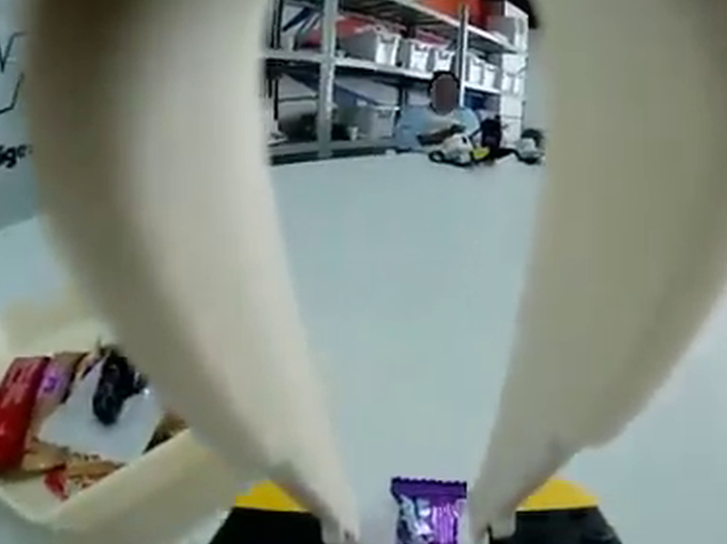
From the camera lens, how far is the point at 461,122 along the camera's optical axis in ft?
7.282

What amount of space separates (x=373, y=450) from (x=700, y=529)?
0.143 metres

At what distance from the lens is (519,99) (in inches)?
164.17

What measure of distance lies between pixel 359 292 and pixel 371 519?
0.188m

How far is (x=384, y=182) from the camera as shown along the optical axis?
0.748 meters

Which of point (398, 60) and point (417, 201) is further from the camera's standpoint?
point (398, 60)

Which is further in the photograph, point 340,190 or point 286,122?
point 286,122

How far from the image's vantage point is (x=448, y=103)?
2271 millimetres

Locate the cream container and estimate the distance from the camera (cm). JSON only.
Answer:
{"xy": [161, 477], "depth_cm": 10.9}

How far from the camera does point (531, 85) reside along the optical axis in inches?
169.29

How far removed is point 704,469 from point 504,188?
2.293 ft

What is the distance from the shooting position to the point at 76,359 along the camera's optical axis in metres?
0.159

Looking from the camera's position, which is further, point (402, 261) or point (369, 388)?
point (402, 261)

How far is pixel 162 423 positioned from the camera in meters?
0.128

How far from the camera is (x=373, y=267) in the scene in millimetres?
348

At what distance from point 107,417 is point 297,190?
22.96 inches

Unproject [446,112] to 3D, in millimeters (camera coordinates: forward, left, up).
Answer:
(2278, -474, 959)

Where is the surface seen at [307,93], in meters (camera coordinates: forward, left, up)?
(2.772, 0.435, 1.301)

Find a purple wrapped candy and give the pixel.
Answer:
(421, 531)
